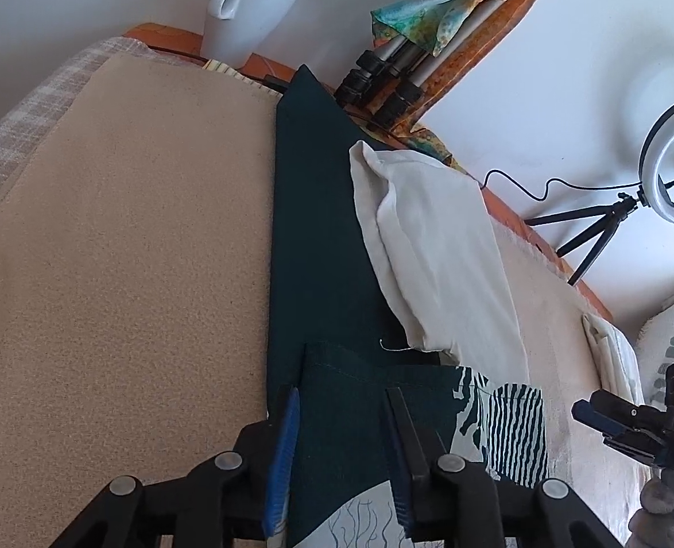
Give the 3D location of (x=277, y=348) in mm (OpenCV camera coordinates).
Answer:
(-30, 37, 171)

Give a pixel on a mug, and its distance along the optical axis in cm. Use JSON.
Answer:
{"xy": [246, 22], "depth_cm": 25.6}

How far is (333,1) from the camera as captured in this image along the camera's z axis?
302 millimetres

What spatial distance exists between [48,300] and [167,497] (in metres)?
0.120

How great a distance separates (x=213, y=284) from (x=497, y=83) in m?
0.407

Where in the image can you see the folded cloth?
[372, 421]

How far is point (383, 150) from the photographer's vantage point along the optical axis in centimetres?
33.6

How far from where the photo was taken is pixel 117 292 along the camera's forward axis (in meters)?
0.144

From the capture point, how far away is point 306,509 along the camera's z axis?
0.131 m

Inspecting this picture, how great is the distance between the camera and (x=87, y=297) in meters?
0.134

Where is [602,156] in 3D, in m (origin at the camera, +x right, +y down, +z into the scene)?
(0.412, -0.193, 0.414)

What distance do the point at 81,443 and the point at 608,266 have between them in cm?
89.1

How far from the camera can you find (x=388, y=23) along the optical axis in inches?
10.39

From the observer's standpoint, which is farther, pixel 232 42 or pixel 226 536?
pixel 232 42

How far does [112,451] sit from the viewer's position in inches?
4.27

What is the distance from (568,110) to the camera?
368 mm

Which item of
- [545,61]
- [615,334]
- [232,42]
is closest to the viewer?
[232,42]

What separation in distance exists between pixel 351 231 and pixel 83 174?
0.596 ft

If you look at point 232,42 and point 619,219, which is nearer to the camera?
point 232,42
